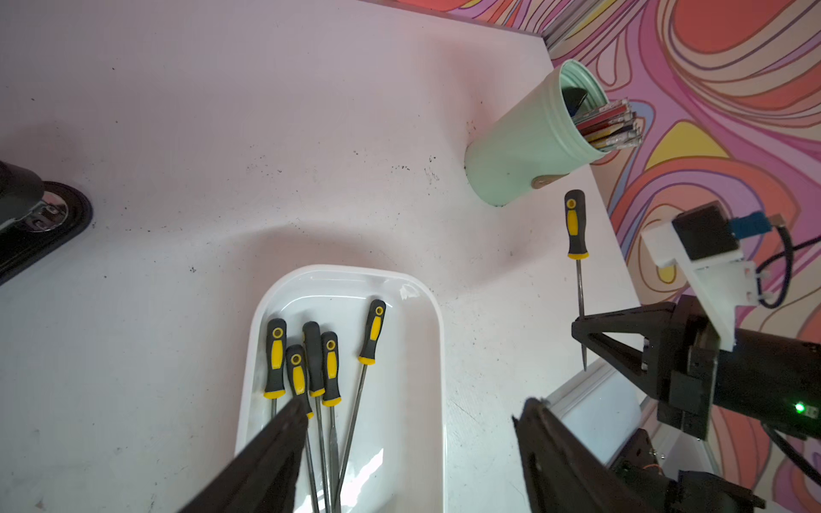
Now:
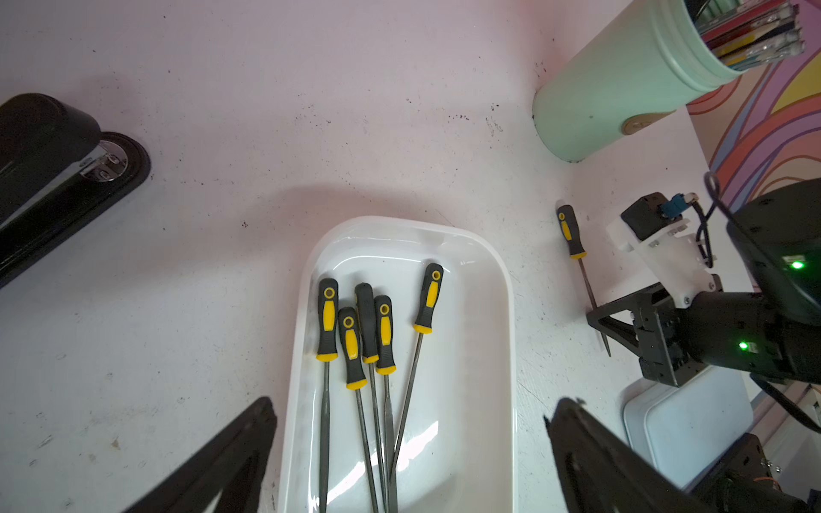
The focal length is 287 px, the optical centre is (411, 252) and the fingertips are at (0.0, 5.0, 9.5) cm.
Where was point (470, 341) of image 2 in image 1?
[409, 369]
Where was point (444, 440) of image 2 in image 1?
[386, 463]
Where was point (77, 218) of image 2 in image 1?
[6, 269]
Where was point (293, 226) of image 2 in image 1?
[243, 270]
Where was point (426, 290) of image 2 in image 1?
[370, 325]
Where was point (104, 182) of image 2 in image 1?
[40, 233]
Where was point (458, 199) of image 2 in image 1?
[400, 240]
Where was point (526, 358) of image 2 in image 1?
[460, 380]
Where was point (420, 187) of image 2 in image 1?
[365, 229]
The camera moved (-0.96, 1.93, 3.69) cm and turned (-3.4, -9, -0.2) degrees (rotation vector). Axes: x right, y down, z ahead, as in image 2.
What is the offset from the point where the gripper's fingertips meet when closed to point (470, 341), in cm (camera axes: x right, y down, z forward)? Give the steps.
In image 1: (409, 369)
Lens distortion: small
Without the rotation = (409, 369) rotated by (3.4, 9, 0.2) degrees = (454, 351)
Parallax in x = 454 - 470 = -16 px
Pixels from centre = 454 - 411 = 43 px
Depth = (focal length * move right - pixels from centre * move ahead) / parallax = (287 * (-0.96) - 43 * 3.69) / (-16) = (-275.52 - 158.67) / (-16) = -434.19 / (-16) = 27.1 cm
Right of the camera: about 5.5 cm
Down from the camera: about 7.9 cm
Offset = (right, down, depth) - fingertips = (5.5, 7.9, 27.1) - (0.0, 5.0, 9.5) = (5.5, 2.9, 17.6) cm
Between the fingers? no
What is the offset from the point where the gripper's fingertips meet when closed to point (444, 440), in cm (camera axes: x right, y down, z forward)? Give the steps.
In image 1: (386, 463)
Lens distortion: small
Without the rotation = (386, 463) rotated by (3.4, 9, 0.2) degrees = (431, 438)
Parallax in x = 431 - 444 = -13 px
Pixels from centre = 431 - 411 = 20 px
Depth = (focal length * move right - pixels from centre * move ahead) / parallax = (287 * (-0.96) - 20 * 3.69) / (-13) = (-275.52 - 73.8) / (-13) = -349.32 / (-13) = 26.9 cm
Right of the camera: about 3.0 cm
Down from the camera: about 16.6 cm
Offset = (right, down, depth) - fingertips = (3.0, 16.6, 26.9) - (0.0, 5.0, 9.5) = (3.0, 11.6, 17.4) cm
Between the fingers? no
